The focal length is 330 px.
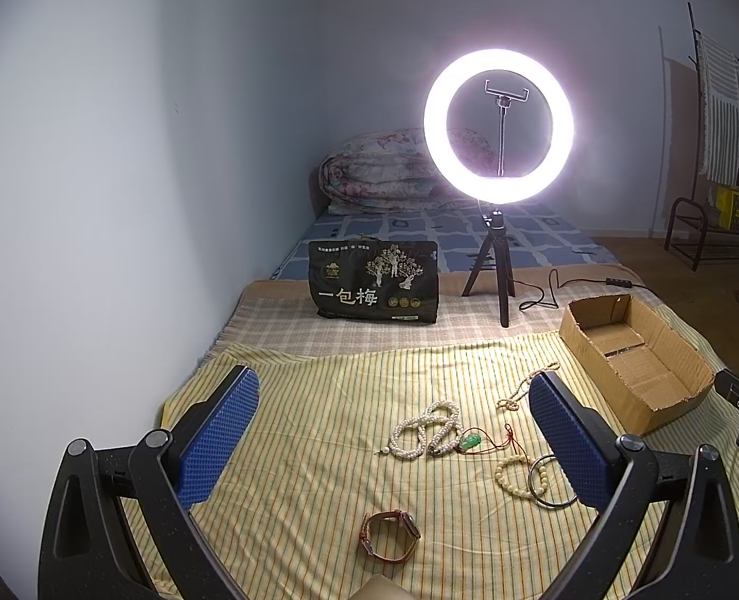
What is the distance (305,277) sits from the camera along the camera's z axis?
2.755 feet

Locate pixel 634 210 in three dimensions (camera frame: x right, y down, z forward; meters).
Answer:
(1.793, -0.579, 1.619)

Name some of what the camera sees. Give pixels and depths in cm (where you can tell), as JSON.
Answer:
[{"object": "white bead necklace", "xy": [426, 434]}, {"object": "striped cloth", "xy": [295, 420], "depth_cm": 41.2}, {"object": "brown watch", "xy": [389, 535], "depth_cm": 27.3}]

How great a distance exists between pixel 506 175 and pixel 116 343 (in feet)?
2.105

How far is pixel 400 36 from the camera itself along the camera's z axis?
1283 millimetres

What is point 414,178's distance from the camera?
122.3 centimetres

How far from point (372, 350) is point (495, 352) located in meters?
0.201

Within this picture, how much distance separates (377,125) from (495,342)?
145.9 cm

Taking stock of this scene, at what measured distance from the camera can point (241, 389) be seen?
9.8cm

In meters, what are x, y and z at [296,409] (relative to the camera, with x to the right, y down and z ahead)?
(-0.102, 0.152, 0.430)

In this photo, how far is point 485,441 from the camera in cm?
35.7

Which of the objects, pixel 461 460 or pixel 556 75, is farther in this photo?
pixel 556 75

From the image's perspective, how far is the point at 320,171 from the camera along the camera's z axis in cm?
120.4

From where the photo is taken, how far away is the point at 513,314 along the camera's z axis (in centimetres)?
58.2

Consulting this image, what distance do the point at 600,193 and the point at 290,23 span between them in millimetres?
1953

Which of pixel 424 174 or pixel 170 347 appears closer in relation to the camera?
pixel 170 347

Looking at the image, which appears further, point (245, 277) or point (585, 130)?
point (585, 130)

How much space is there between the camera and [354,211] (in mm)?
1293
